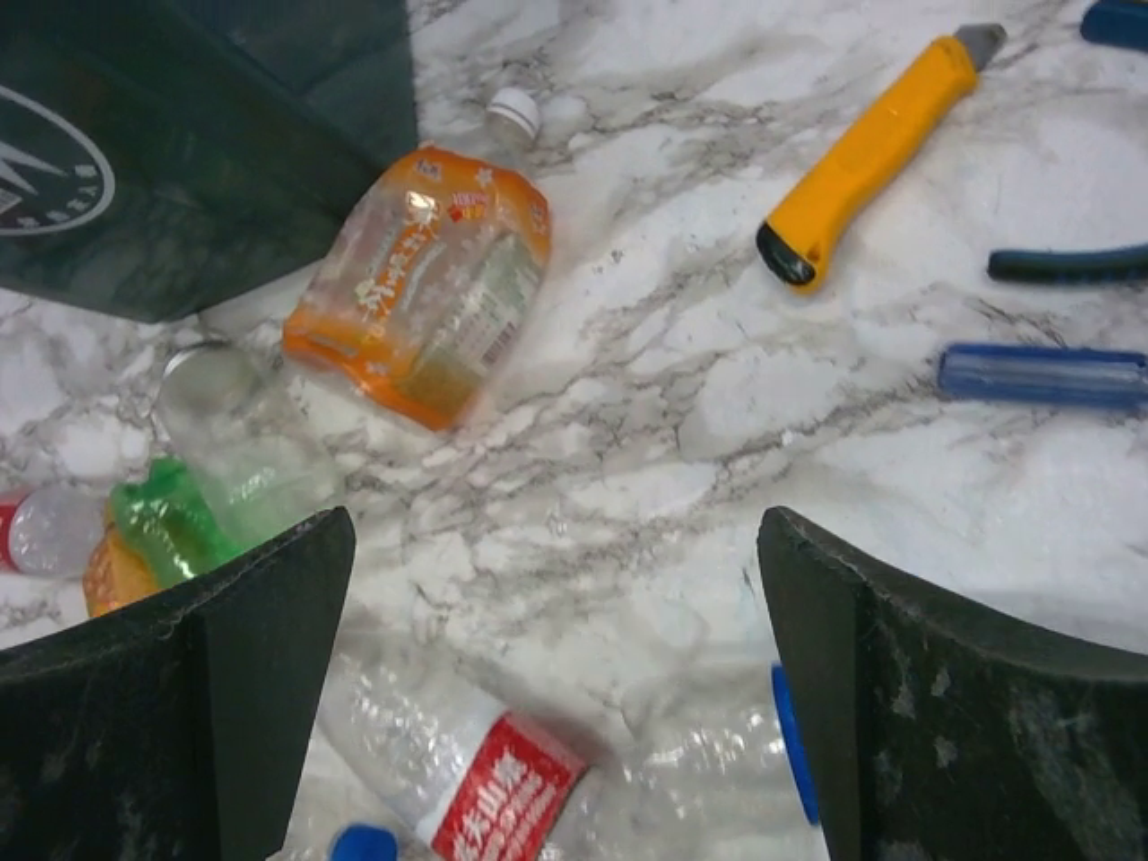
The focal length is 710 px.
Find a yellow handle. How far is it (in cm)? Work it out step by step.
Position in the image: (879, 144)
Endpoints: (777, 273), (957, 41)
Size in the image = sqrt((957 - 777)^2 + (273 - 41)^2) = 294 px
Physical size ≈ 12.5 cm
Distance = focal length * physical size / size in the image = 710 * 12.5 / 294 = 30.2 cm
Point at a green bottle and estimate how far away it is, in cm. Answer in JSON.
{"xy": [162, 515], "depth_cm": 40.9}
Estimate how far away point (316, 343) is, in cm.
36.7
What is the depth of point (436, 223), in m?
0.376
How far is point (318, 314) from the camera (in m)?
0.386
